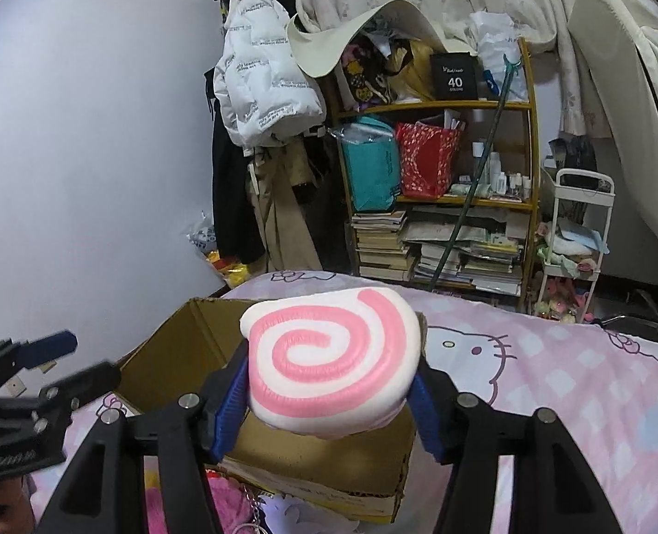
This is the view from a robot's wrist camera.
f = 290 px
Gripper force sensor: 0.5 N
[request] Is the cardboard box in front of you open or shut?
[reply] Open
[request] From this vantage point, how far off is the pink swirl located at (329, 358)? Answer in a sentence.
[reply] Relative to the camera, the pink swirl located at (329, 358) sits at a depth of 9.6cm.
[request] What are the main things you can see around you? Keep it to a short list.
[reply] Swirl-patterned soft object, cardboard box, printed sheet, shelf, white cart, hanging clothes
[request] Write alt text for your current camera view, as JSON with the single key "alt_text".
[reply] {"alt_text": "A robot gripper holds a pink and white swirl object in a cluttered bedroom."}
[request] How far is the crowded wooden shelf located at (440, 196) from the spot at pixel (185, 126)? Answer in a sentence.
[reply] Going straight from the crowded wooden shelf located at (440, 196) to the spot at pixel (185, 126) covers 107.4cm.
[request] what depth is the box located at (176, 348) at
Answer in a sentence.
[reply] Looking through the camera, the box located at (176, 348) is about 26.4cm away.
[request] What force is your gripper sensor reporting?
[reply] My gripper force sensor reads 0.5 N.
